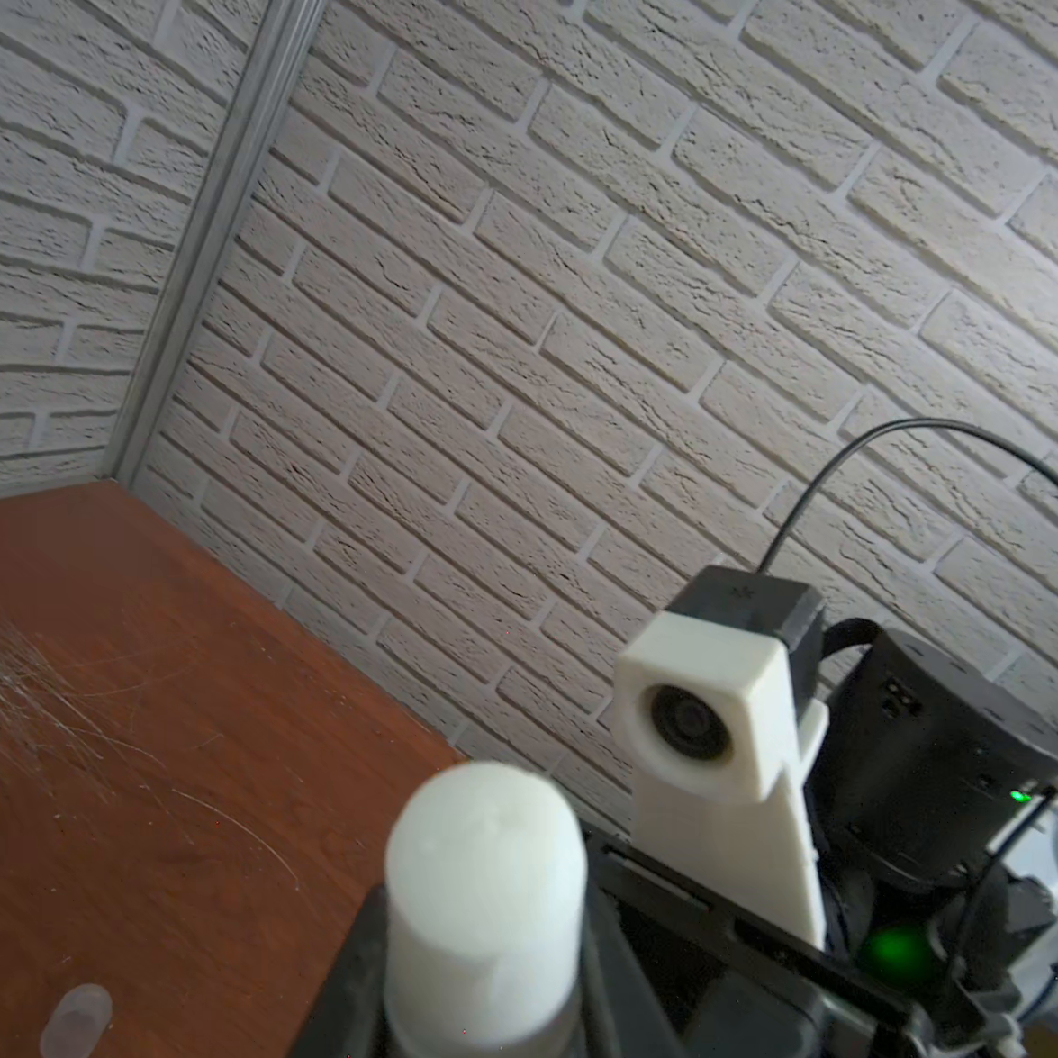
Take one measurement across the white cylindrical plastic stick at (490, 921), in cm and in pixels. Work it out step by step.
Real size ≈ 2.3 cm
Edges: (389, 921), (582, 922)
Size in pixels = √((582 − 389)² + (922 − 921)²) = 193 px
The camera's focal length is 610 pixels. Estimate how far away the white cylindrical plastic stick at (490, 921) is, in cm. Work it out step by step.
Depth = focal length × real size ÷ size in pixels = 610 × 2.3 ÷ 193 = 7.3 cm
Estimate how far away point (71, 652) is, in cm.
49.6
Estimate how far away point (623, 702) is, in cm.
13.9
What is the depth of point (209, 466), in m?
0.732
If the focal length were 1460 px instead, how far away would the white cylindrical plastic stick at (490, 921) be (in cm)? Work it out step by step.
Depth = focal length × real size ÷ size in pixels = 1460 × 2.3 ÷ 193 = 17.4 cm
